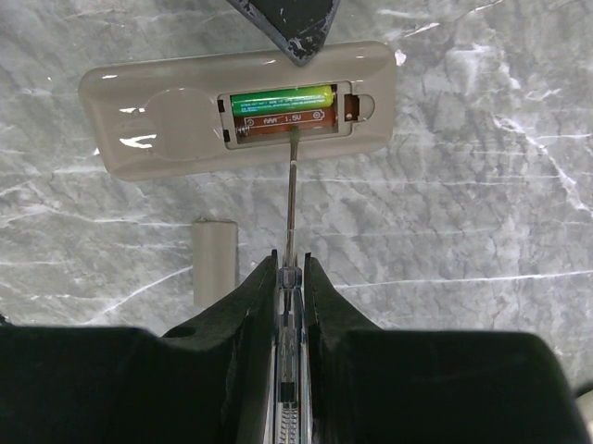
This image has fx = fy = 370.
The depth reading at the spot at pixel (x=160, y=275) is 21 cm.
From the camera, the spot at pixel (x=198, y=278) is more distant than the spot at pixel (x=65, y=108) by 5 cm.
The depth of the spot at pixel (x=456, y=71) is 18 cm.
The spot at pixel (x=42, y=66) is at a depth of 15 cm.
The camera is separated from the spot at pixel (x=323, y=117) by 16 cm.
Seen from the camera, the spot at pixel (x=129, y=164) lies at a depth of 16 cm.
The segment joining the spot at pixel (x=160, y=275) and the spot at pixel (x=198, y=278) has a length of 2 cm.
